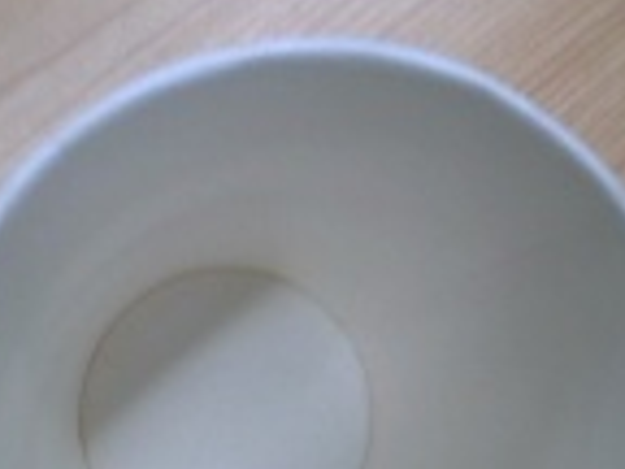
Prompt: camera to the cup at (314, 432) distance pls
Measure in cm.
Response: 17.4 cm

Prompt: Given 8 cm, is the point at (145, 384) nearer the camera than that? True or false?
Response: false

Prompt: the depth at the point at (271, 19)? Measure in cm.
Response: 19.0 cm

